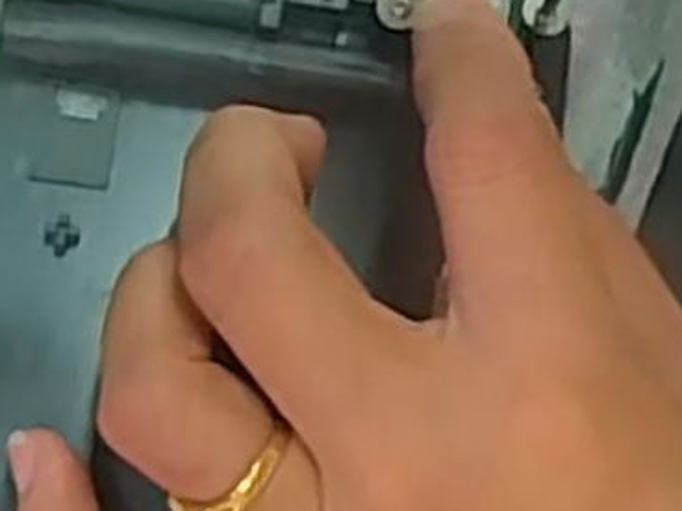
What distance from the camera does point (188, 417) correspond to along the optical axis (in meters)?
0.205

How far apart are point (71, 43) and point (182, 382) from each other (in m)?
0.079

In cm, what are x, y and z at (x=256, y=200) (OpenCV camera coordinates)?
(-1.2, -0.8, 21.0)

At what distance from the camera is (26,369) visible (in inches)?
13.04

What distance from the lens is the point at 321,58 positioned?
0.859ft

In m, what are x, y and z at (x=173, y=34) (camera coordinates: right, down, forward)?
(-0.030, -0.040, 0.259)

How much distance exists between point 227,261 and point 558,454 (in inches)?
2.09

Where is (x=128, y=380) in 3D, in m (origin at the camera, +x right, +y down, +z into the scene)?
(-0.031, 0.018, 0.206)

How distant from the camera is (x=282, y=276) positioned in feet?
0.672

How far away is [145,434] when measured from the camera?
0.674ft

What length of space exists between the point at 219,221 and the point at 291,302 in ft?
0.054

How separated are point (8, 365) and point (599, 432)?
173 millimetres

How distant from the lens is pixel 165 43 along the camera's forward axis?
258 millimetres

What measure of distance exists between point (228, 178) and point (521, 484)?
0.204 feet

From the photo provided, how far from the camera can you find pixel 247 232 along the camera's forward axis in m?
0.206

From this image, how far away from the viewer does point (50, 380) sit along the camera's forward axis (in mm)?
339

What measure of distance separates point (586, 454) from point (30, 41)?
126mm

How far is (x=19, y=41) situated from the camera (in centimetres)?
25.5

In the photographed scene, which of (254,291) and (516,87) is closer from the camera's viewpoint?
(254,291)
